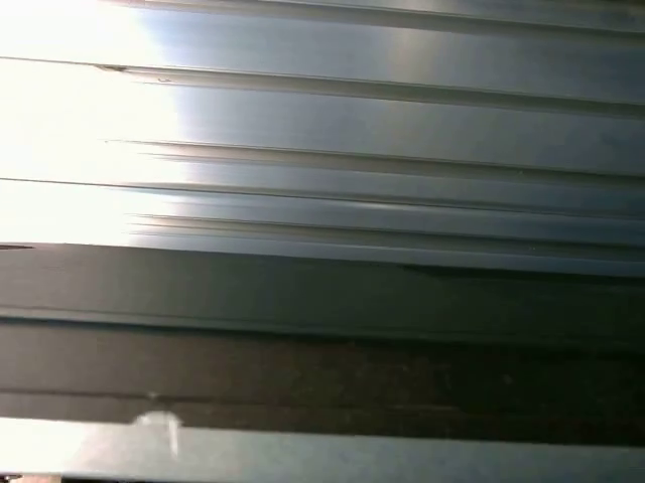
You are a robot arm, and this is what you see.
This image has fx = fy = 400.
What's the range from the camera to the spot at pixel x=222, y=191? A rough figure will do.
21 cm

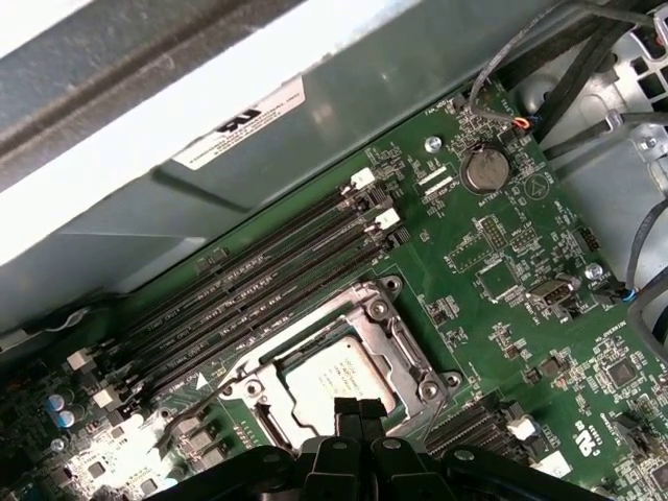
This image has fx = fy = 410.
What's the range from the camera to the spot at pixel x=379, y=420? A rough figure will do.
13 cm

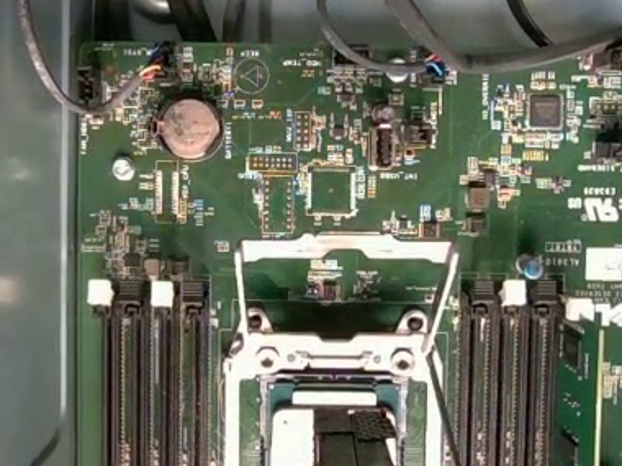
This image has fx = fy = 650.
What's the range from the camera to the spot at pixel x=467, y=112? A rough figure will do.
22 cm

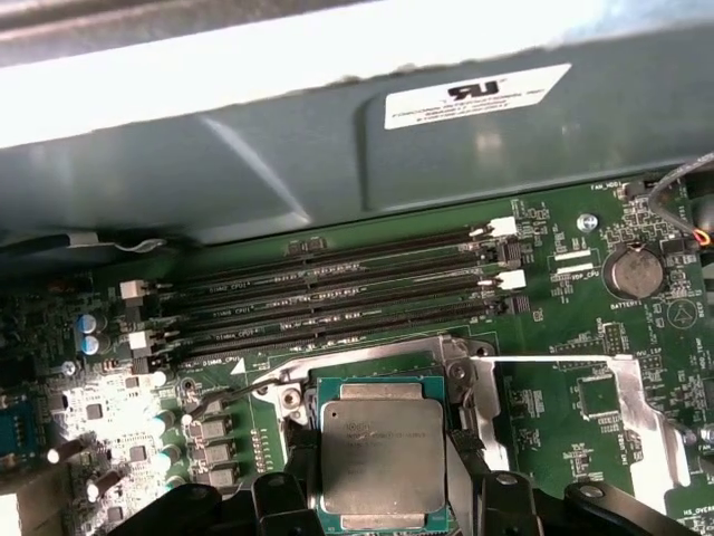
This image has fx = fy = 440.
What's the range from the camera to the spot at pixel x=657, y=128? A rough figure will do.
12 cm

